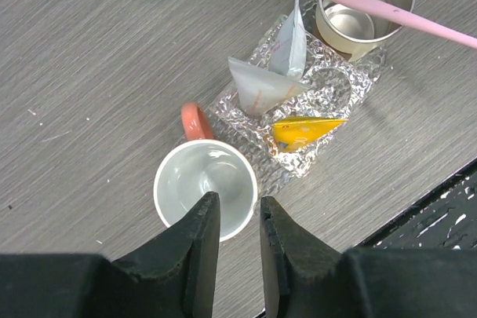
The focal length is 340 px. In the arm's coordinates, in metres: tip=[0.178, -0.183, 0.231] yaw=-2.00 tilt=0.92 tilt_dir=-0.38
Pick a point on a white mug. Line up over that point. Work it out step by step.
White mug: at (215, 177)
Where the gripper would land: (253, 186)
Gap right in the image ≈ -0.040 m
Gap up in the image ≈ 0.010 m
Image right, in the arm's axes = (cos(yaw), sin(yaw)) = (cos(-2.00), sin(-2.00)) = (-0.416, -0.909)
Image up, in the arm's axes = (-sin(yaw), cos(yaw)) = (0.909, -0.416)
Move = gap right × image right + gap up × image up = -0.040 × (-0.416, -0.909) + 0.010 × (0.909, -0.416) = (0.026, 0.032) m
New position = tip + move = (0.178, -0.183) + (0.026, 0.032) = (0.204, -0.151) m
Length of the move = √(0.026² + 0.032²) = 0.041 m
Lined up already (within 0.02 m)? 0.041 ≥ 0.02, so no
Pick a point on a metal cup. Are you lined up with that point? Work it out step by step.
Metal cup: at (353, 43)
Where the gripper would land: (253, 186)
Gap right in the image ≈ 0.086 m
Gap up in the image ≈ 0.121 m
Image right, in the arm's axes = (cos(yaw), sin(yaw)) = (cos(-2.00), sin(-2.00)) = (-0.416, -0.909)
Image up, in the arm's axes = (-sin(yaw), cos(yaw)) = (0.909, -0.416)
Move = gap right × image right + gap up × image up = 0.086 × (-0.416, -0.909) + 0.121 × (0.909, -0.416) = (0.074, -0.129) m
New position = tip + move = (0.178, -0.183) + (0.074, -0.129) = (0.252, -0.312) m
Length of the move = √(0.074² + (-0.129)²) = 0.149 m
Lined up (within 0.02 m)? 0.149 ≥ 0.02, so no
